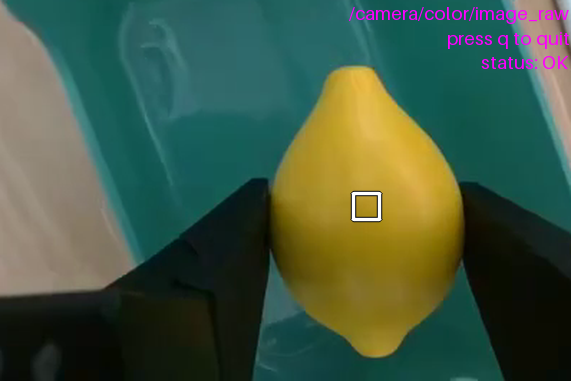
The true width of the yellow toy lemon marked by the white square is two inches.
